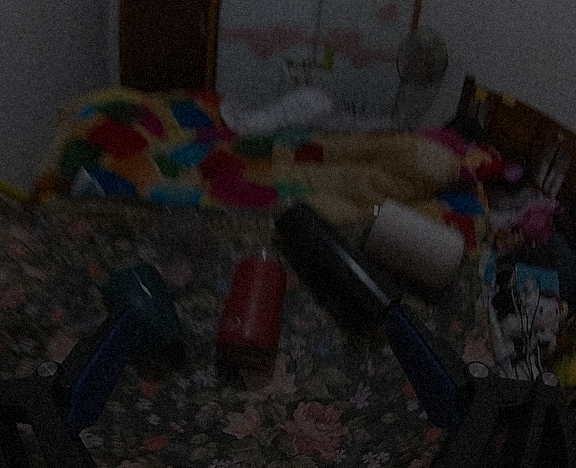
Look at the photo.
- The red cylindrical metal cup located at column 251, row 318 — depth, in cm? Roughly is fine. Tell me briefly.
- About 26 centimeters from the camera.
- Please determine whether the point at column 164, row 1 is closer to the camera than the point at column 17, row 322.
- Nope
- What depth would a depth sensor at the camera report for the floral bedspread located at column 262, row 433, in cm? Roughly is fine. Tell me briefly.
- About 23 centimeters from the camera.
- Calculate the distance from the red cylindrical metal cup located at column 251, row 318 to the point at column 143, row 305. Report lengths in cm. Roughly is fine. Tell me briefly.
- About 10 centimeters.
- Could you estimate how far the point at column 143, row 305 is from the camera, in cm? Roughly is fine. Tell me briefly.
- Close to 25 centimeters.
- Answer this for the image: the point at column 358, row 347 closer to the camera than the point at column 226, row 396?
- Nope
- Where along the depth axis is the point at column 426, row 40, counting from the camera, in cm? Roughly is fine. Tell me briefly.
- Roughly 140 centimeters.
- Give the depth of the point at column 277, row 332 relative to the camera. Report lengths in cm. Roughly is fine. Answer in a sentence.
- I'd estimate 27 centimeters.
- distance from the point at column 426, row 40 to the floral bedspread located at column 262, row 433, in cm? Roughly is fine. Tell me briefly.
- About 201 centimeters apart.
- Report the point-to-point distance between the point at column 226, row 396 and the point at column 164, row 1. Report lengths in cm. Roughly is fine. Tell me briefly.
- Around 282 centimeters, point to point.
